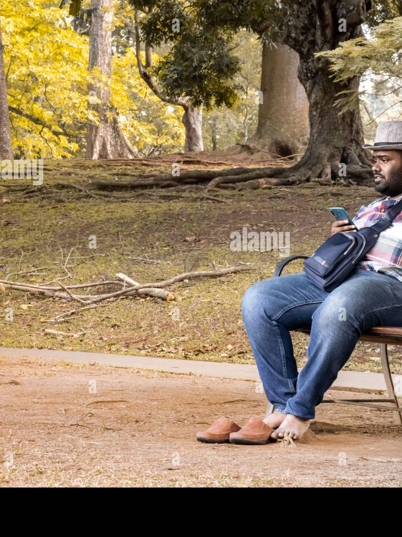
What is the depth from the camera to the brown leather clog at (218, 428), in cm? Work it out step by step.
Opposite edges: (199, 441), (230, 418)
Physical span parallel to the image plane ≈ 19.4 cm
Span in the image = √((230 − 199)² + (441 − 418)²) = 39 px
Focal length ≈ 830 px
Depth = focal length × physical span ÷ span in the image = 830 × 19.4 ÷ 39 = 412.9 cm
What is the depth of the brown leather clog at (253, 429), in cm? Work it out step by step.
Opposite edges: (230, 433), (271, 433)
Physical span parallel to the image plane ≈ 20.3 cm
Span in the image = 271 − 230 = 41 px
Depth = focal length × physical span ÷ span in the image = 830 × 20.3 ÷ 41 = 411.0 cm
